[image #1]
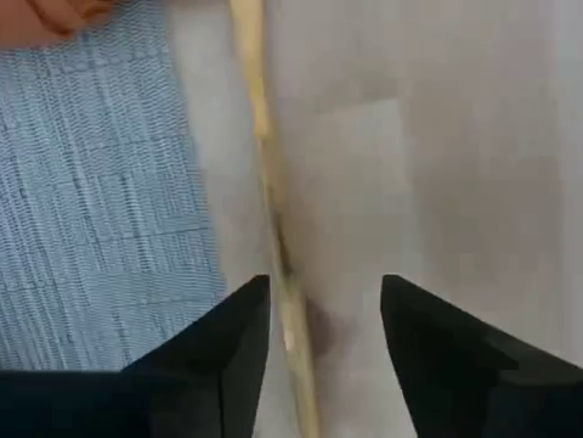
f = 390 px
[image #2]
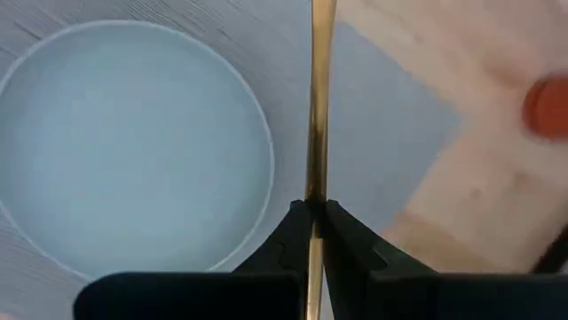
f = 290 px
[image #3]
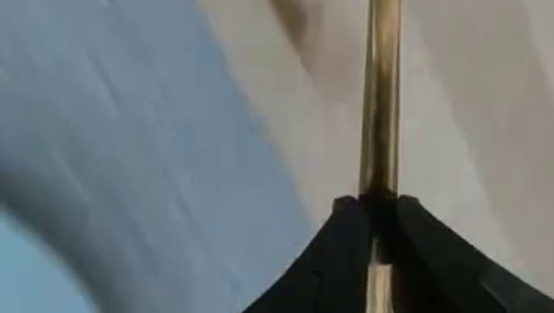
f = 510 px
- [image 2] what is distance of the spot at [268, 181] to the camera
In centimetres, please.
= 22.1
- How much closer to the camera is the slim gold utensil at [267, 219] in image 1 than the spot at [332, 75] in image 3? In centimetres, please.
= 6.6
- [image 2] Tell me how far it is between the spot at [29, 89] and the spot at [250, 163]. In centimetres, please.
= 16.0
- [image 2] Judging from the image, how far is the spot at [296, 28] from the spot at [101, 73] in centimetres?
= 14.9
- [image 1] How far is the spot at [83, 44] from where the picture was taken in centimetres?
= 12.0
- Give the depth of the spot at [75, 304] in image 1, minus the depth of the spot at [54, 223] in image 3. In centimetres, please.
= -6.7
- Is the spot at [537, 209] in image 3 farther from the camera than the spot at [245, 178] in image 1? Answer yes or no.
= yes
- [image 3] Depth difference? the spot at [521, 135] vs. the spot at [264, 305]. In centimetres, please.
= 14.3
